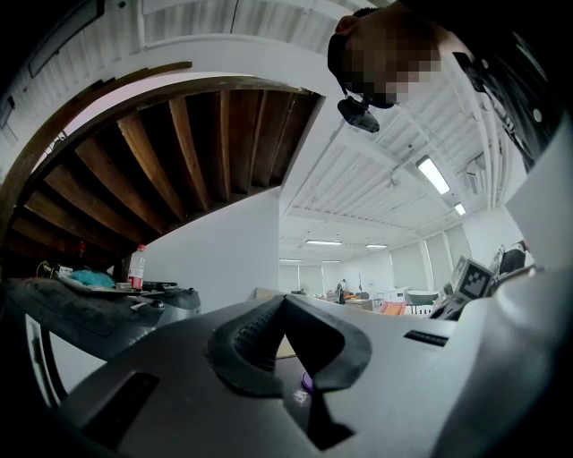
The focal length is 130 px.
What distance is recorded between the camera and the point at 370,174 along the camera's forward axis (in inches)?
68.82

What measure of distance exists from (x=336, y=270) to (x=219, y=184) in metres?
6.593

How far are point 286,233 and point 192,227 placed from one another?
2833mm

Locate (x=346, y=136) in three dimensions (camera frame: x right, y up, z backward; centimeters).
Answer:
(57.9, 85.5, -103.4)

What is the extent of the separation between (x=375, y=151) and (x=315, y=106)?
77.6 cm

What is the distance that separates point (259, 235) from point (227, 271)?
541 mm

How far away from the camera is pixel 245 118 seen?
2.565ft

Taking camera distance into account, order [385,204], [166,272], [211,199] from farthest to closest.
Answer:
[385,204]
[211,199]
[166,272]

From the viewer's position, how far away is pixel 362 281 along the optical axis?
17.684 feet

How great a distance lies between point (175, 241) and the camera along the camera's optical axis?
4.017 feet

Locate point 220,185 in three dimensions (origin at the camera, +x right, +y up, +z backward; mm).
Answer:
(-616, 433, -1238)

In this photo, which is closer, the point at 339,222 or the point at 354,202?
the point at 354,202

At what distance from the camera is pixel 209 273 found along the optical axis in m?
1.267

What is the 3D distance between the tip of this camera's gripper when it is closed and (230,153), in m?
1.284

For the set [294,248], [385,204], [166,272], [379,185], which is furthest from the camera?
[294,248]

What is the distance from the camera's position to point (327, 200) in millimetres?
2432

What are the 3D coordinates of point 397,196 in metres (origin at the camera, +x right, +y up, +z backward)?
(2.245, 0.643, -2.140)

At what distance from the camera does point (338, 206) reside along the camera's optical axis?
259.0 centimetres

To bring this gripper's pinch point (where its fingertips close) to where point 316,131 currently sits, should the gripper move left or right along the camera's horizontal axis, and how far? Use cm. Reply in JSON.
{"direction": "right", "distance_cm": 28.1}

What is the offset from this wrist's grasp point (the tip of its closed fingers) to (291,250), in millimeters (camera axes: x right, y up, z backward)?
(289, -686, -4621)

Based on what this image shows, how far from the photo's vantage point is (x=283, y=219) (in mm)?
2876

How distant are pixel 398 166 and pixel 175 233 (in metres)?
2.725

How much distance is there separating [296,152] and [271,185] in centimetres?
61.3

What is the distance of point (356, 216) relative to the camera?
296.7 centimetres

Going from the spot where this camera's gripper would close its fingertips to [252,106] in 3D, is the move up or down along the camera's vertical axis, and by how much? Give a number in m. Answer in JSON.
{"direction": "up", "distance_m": 0.871}

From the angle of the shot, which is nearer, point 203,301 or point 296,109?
point 296,109

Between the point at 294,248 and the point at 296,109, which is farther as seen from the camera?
the point at 294,248
